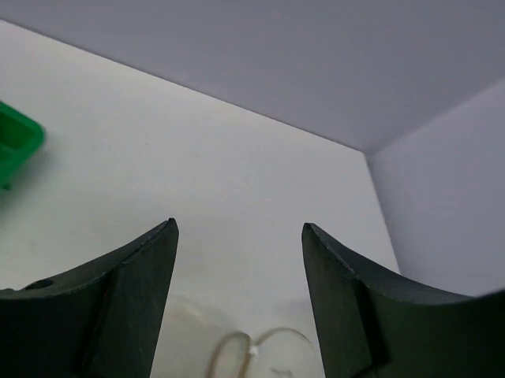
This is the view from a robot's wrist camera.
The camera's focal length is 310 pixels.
Are my fingertips within 700mm of the bag at (260,346)? Reply YES or NO. -> YES
